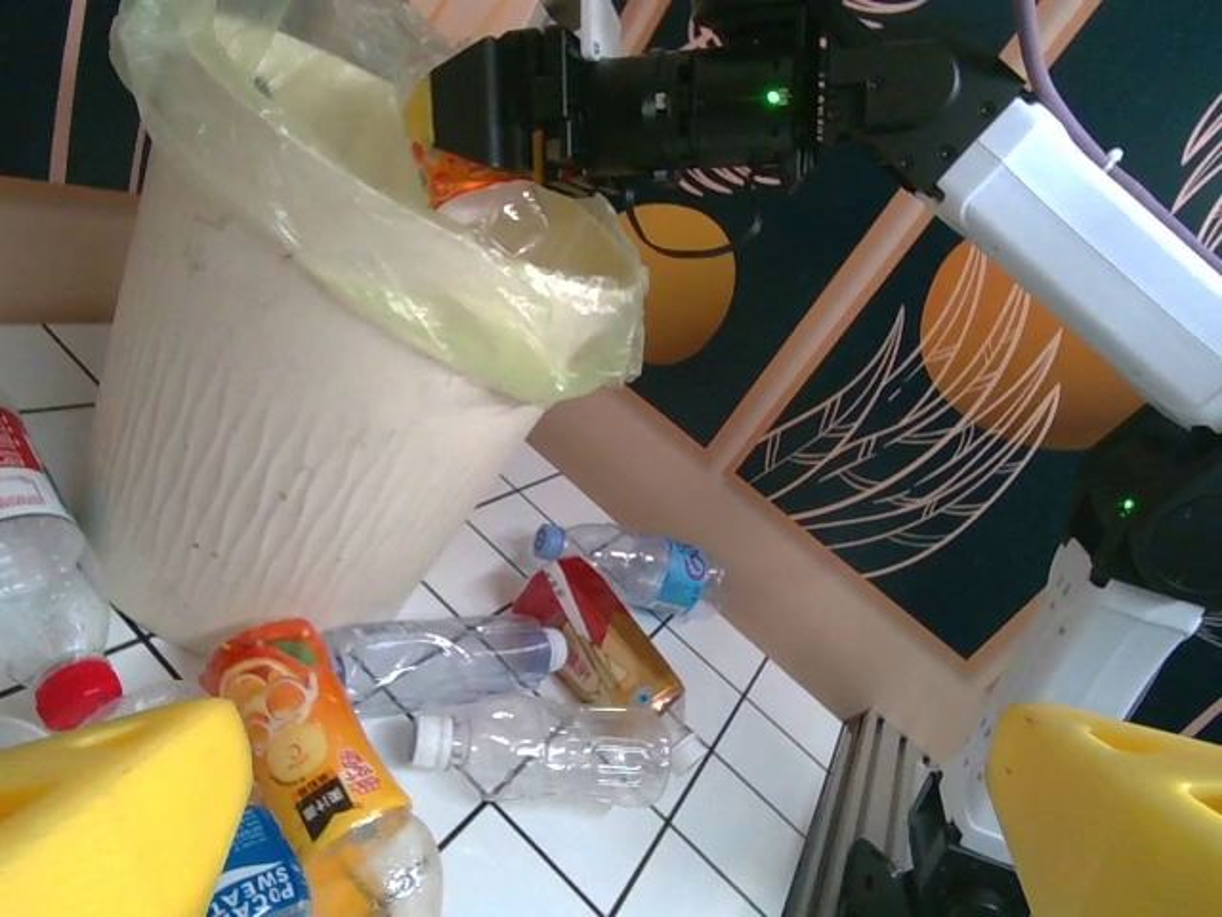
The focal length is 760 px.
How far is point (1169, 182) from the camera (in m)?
0.639
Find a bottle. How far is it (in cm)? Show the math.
Pixel: (396, 667)
Opposite edges: (442, 620), (454, 703)
Size in the image = sqrt((454 - 442)^2 + (703 - 620)^2) = 84 px
True size ≈ 5.7 cm
Distance = focal length * true size / size in the image = 760 * 5.7 / 84 = 51.6 cm
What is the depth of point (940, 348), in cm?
73.5
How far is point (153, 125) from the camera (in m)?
0.304
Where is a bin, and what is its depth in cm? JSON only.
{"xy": [333, 362], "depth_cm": 33.5}
